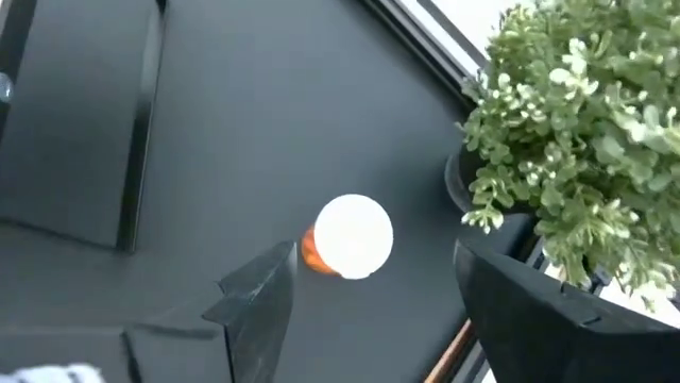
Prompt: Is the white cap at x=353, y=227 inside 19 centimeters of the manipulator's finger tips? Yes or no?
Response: yes

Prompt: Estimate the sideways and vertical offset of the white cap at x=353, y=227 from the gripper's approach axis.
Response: left: 0.4 centimeters and down: 2.8 centimeters

